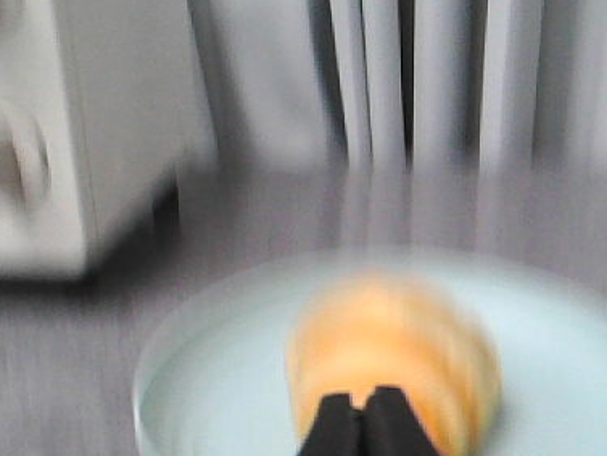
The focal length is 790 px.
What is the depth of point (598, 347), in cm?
33.5
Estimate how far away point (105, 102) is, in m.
0.404
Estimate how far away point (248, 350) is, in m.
0.350
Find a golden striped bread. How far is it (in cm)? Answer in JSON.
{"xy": [379, 331], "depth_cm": 28.2}
